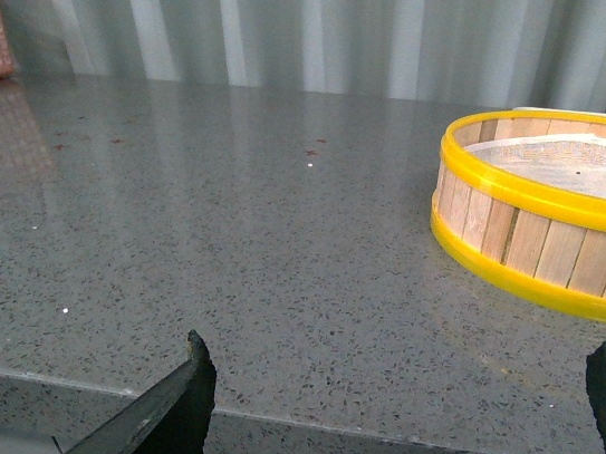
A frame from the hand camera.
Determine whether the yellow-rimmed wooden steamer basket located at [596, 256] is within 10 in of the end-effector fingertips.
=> Yes.
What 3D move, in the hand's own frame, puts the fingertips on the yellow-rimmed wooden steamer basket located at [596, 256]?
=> Right 4.5 in, then down 1.4 in, then forward 4.8 in.
